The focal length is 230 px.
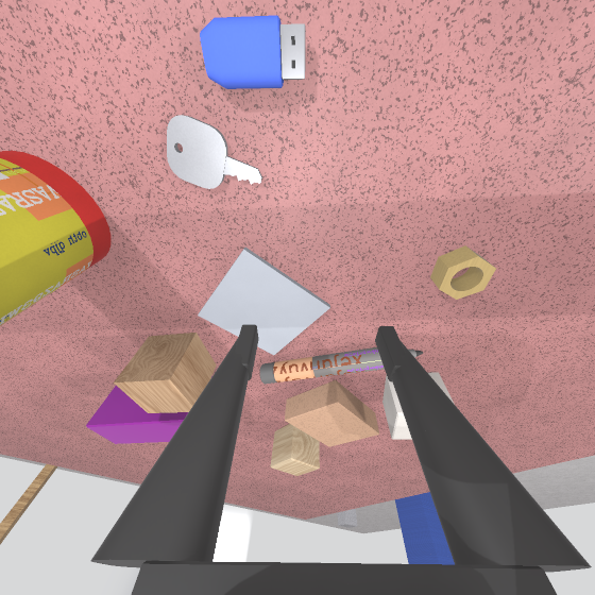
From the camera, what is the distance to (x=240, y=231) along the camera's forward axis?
137 millimetres

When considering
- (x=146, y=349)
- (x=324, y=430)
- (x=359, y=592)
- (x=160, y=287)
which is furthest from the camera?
(x=324, y=430)

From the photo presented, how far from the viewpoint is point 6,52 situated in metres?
0.095

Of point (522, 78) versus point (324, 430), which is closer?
point (522, 78)

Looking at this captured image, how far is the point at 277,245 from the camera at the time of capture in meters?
0.141

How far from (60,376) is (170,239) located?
0.240 meters

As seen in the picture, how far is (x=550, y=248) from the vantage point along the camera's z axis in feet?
0.434

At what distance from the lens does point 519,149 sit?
0.105m

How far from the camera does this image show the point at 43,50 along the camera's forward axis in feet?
0.309

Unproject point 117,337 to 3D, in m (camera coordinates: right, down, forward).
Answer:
(-0.159, 0.035, 0.203)

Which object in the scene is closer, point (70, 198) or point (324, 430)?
point (70, 198)

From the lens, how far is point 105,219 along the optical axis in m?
0.137

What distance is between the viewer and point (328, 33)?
0.087m

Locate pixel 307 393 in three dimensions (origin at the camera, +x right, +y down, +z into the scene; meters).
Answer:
(0.010, 0.098, 0.235)

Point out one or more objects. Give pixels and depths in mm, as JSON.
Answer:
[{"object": "tile", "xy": [262, 303], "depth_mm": 165}, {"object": "cube", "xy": [167, 373], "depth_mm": 163}, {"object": "block", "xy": [294, 452], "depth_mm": 256}, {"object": "marker", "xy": [324, 366], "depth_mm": 188}, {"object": "plug", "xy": [253, 51], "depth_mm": 84}, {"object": "key", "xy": [203, 154], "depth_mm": 111}]

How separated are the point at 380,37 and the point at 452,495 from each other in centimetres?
15.4

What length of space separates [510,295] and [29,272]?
0.871 feet

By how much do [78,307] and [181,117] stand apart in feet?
0.563
